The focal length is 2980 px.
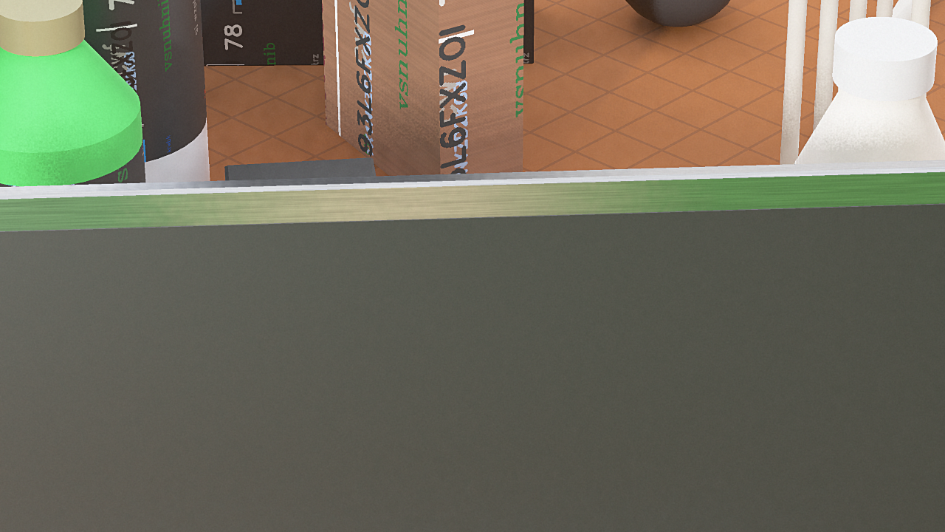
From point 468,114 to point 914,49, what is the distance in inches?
11.78

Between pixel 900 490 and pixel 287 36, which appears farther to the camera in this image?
pixel 287 36

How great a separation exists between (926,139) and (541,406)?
0.669ft

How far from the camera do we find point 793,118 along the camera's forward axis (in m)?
1.126

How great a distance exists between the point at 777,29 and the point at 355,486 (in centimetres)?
60.9

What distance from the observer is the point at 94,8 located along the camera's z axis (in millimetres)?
1077

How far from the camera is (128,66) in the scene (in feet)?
3.580

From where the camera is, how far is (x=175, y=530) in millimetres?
737

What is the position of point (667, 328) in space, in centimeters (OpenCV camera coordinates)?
(4.8, 1.5, 72.8)

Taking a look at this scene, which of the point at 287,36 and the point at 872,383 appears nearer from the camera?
the point at 872,383

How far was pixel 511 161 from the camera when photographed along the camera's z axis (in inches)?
45.79

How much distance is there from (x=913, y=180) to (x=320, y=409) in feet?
0.507

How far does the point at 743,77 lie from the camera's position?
49.67 inches

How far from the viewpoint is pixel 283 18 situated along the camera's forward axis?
4.135 feet

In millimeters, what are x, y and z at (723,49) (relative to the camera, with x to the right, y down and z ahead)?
(108, -93, 1284)

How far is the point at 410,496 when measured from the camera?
73.7 cm

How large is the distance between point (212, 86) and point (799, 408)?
564 millimetres

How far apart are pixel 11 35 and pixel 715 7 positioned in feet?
1.253

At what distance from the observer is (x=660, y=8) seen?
4.197 ft

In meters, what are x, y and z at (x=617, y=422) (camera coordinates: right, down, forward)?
(0.036, 0.039, 0.734)

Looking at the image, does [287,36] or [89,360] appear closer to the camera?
[89,360]
